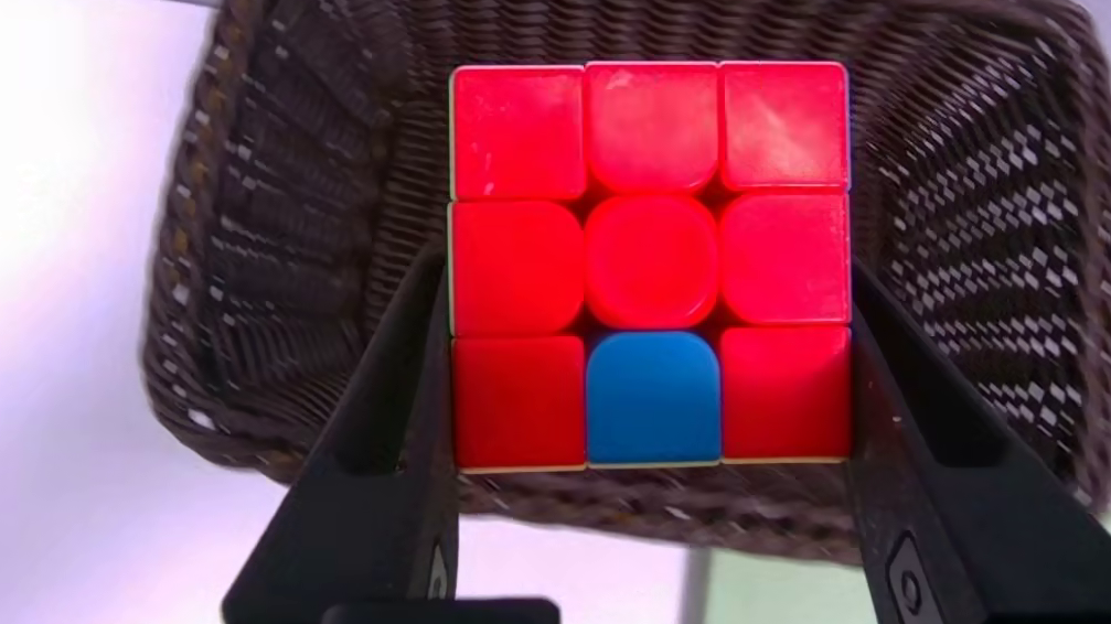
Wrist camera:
Can you tell how far the cube is from the camera? Approximately 106 mm.
Measured side to side, is the cube larger than 10 mm? (Y/N) Y.
